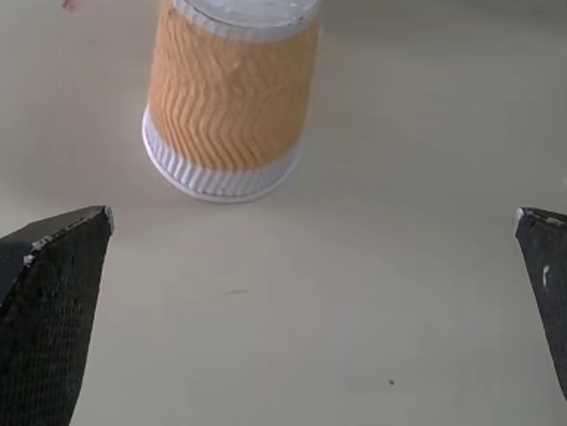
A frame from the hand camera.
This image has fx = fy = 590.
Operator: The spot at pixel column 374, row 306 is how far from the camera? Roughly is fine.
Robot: 23 centimetres
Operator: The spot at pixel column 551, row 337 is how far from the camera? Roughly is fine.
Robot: 9 centimetres
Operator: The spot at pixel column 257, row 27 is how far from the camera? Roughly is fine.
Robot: 18 centimetres
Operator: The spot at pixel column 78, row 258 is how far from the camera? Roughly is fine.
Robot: 9 centimetres
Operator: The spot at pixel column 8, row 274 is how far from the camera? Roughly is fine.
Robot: 7 centimetres
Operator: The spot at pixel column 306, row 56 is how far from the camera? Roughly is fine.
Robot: 20 centimetres
